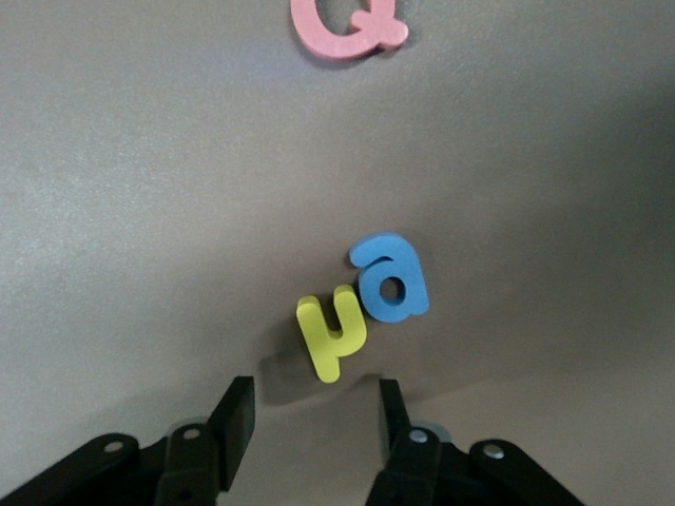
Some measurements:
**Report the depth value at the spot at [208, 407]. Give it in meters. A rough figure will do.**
0.17 m

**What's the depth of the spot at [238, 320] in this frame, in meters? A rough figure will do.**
0.16 m

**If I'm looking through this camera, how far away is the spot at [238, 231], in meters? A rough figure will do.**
0.15 m

